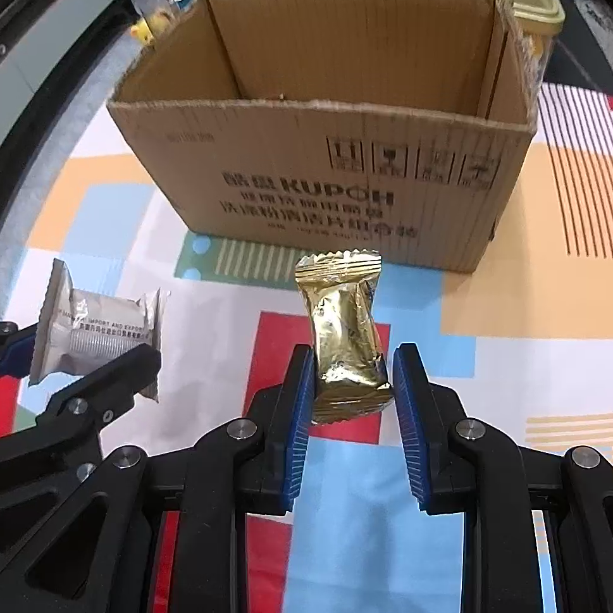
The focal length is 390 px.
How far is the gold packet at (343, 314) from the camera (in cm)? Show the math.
Actual size: about 5.4 cm
Edges: (336, 253), (355, 417)
Size in the image = sqrt((355 - 336)^2 + (417 - 253)^2) = 165 px
Distance from the camera = focal length * actual size / size in the image = 390 * 5.4 / 165 = 12.8 cm
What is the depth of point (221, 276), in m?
0.297
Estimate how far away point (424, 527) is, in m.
0.205
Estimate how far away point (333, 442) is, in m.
0.236
